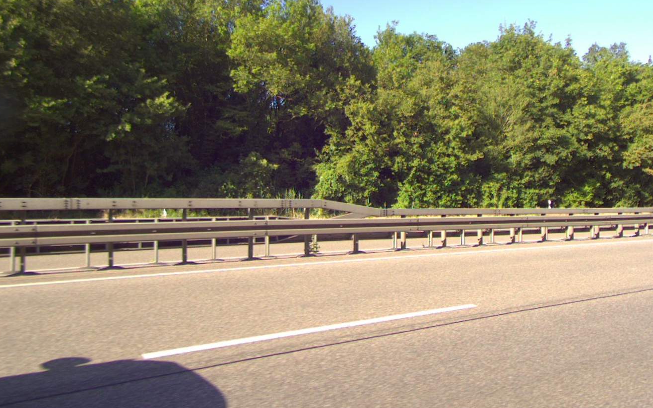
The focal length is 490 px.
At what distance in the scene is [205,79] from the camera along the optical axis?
3322 centimetres

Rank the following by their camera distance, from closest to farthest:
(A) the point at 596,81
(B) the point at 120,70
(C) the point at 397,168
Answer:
(B) the point at 120,70 < (C) the point at 397,168 < (A) the point at 596,81

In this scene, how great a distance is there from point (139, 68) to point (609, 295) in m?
23.2

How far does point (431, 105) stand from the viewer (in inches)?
1429

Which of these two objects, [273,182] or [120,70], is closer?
[120,70]

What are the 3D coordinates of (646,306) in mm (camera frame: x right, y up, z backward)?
(4105, -1261, -6440)

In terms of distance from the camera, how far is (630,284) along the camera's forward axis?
7715mm

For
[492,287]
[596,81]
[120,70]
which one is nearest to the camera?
[492,287]

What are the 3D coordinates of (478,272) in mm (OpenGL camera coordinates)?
(2596, -1121, -8475)

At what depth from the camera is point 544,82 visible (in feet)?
128

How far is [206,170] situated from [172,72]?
7997 millimetres

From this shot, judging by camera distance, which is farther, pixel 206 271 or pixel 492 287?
pixel 206 271

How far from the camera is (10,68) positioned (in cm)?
2000

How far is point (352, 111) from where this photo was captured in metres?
36.3

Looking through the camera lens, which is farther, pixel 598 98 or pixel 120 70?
pixel 598 98

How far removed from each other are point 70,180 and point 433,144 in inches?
932

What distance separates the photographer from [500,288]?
7.22 metres

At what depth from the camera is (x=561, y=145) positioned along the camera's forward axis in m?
38.6

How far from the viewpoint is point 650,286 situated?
7729 mm

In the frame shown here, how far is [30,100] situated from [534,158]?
1409 inches

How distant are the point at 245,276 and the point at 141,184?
20.8 m

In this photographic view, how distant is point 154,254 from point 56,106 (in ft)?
42.2

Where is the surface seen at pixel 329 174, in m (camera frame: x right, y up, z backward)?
(0.17, 1.74, -30.18)
